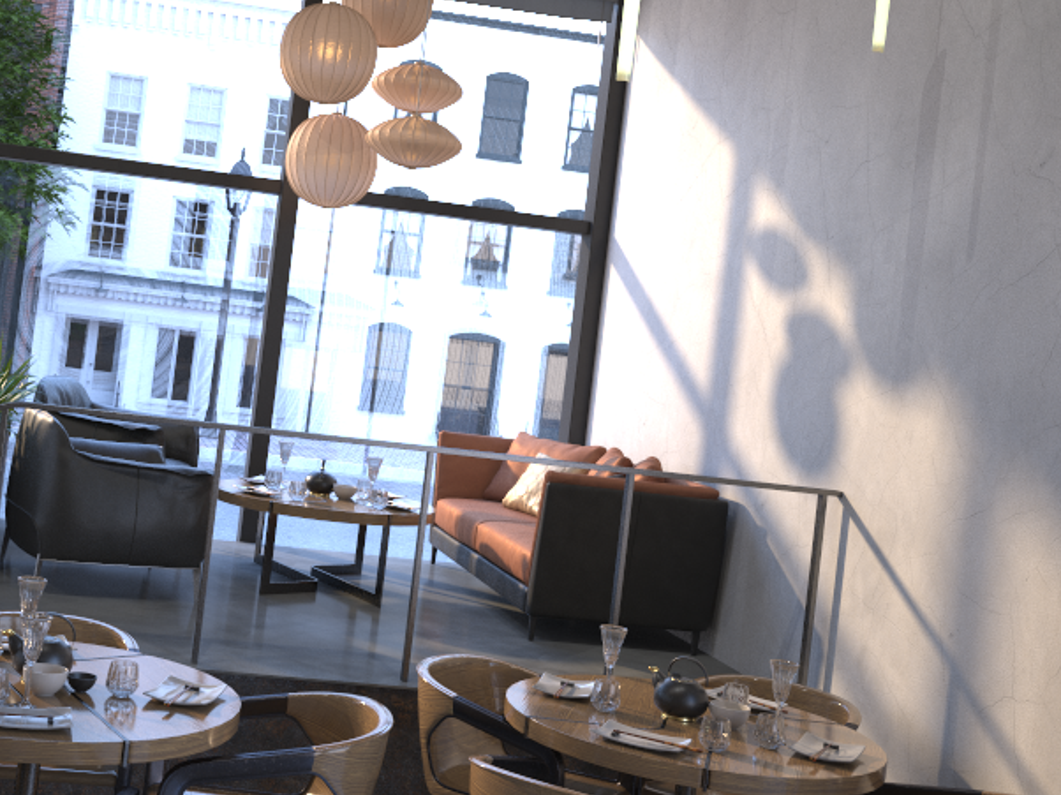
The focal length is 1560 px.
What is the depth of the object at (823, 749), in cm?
435.7
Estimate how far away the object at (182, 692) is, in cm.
413.0
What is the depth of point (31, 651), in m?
3.825
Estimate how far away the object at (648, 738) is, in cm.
424.2
